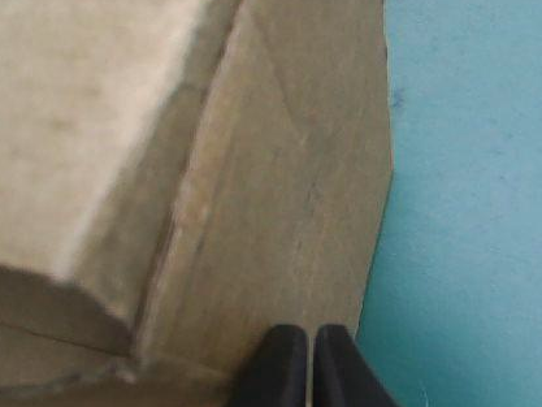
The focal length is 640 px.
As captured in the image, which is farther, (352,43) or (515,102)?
(515,102)

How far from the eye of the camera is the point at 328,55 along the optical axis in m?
0.121

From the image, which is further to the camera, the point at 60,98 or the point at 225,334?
the point at 225,334

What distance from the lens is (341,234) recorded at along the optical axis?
172 millimetres

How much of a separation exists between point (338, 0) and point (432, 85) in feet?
0.519

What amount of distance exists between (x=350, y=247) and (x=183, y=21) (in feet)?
0.437

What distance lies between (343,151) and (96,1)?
90 millimetres

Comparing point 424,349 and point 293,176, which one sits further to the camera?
point 424,349

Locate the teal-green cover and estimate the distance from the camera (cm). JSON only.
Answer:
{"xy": [537, 181], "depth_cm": 25.0}

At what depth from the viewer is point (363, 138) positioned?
0.175 m

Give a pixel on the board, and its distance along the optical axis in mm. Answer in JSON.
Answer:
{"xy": [57, 91], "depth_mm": 67}

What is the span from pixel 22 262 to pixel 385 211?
215 mm

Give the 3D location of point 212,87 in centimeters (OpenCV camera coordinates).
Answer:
(-0.7, -1.3, 7.5)

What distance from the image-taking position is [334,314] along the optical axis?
0.186 metres

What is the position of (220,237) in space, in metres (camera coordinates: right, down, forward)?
(-0.007, 0.005, 0.086)

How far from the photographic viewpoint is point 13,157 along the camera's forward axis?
2.51 inches

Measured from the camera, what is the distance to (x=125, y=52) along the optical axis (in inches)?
2.67

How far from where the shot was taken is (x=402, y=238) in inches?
10.17

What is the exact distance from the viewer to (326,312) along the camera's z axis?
17.3 cm
